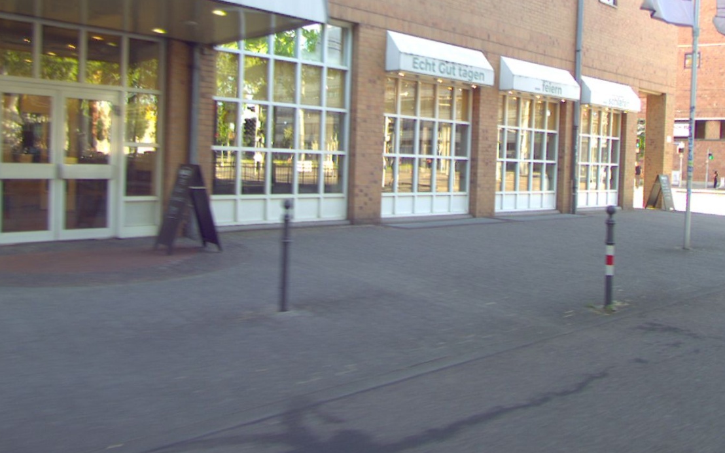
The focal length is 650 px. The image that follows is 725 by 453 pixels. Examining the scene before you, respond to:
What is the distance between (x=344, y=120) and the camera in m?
12.4

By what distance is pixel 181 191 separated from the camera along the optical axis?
8.59 meters

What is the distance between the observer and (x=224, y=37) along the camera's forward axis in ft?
32.5

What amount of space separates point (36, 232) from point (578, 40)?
14406 mm

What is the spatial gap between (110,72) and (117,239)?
4.13m

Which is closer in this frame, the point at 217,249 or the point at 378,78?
the point at 217,249

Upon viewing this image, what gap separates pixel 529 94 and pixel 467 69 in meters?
3.36

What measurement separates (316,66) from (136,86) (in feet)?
10.7

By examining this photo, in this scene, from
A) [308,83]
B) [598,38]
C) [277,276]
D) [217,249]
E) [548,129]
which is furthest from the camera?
[598,38]

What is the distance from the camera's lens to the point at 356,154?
1239cm

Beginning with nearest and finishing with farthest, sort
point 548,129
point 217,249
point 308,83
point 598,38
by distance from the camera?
point 217,249 < point 308,83 < point 548,129 < point 598,38

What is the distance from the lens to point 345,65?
481 inches

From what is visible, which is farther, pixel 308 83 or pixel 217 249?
pixel 308 83

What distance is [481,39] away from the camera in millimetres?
14696

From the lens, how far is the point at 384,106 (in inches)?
518

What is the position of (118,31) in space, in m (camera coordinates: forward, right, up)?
(9.25, -3.58, 2.75)

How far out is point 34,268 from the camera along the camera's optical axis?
276 inches

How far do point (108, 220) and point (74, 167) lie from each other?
895 millimetres

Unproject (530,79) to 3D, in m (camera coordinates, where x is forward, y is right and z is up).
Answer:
(15.53, 4.04, 3.40)

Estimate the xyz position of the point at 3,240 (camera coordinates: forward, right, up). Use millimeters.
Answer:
(8539, -4786, -177)

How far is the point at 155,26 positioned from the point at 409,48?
5515 millimetres

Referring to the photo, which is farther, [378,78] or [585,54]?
[585,54]

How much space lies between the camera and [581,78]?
17720 mm
